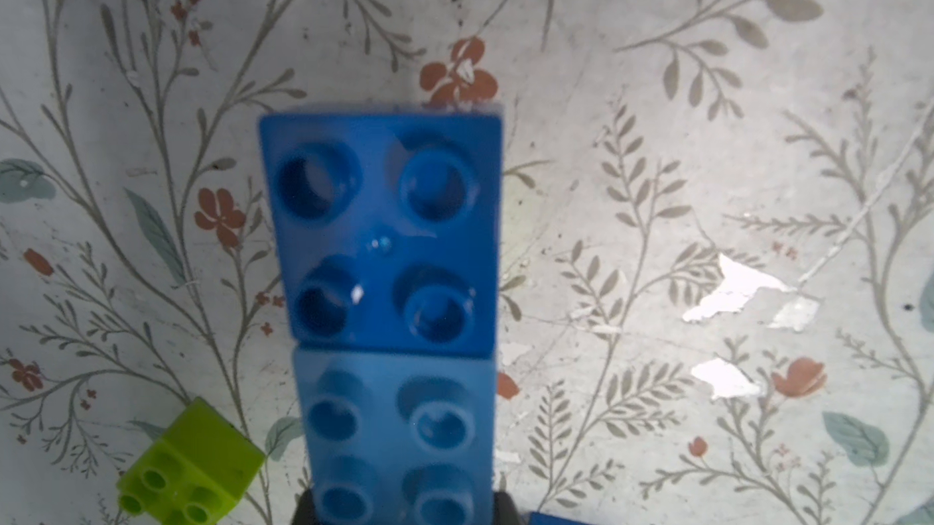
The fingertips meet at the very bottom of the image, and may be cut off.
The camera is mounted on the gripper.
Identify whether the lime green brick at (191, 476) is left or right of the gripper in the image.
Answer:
left
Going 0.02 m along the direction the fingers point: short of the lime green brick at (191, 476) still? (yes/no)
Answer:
yes
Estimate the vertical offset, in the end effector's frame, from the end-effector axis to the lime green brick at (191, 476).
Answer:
0.031 m down
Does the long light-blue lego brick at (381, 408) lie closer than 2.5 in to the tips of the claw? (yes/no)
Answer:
yes
